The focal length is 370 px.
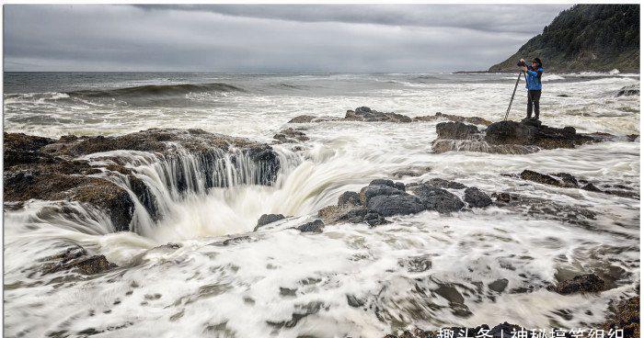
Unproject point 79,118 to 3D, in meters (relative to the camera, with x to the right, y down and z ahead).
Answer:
(-8.80, -1.85, 13.34)

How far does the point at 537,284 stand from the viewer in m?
2.61

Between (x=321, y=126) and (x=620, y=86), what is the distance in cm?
2204

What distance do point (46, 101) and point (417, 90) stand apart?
23.8 meters

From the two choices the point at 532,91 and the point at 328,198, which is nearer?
the point at 328,198

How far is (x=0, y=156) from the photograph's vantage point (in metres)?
2.79

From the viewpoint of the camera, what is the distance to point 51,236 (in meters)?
3.15

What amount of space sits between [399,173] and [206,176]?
3.00 meters

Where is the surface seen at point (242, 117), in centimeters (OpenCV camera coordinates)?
(-293, -191, 1352)

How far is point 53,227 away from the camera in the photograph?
3.35 m

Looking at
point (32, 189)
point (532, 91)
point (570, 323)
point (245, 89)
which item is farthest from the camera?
point (245, 89)

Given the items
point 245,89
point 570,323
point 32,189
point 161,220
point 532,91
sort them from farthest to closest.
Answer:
point 245,89 > point 532,91 > point 161,220 > point 32,189 > point 570,323

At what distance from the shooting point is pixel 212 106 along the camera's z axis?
17531mm

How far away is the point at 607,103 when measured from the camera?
13.8 meters

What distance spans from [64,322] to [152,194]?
111 inches

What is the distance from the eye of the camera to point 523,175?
16.5 ft

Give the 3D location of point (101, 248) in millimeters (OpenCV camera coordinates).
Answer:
(-1932, 698, 3223)

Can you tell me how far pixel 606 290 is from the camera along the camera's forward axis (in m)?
2.50

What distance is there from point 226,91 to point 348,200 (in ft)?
74.9

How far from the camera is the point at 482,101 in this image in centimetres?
1841

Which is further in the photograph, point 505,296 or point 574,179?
point 574,179

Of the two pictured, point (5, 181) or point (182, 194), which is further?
point (182, 194)

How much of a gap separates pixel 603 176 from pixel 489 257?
11.1 feet
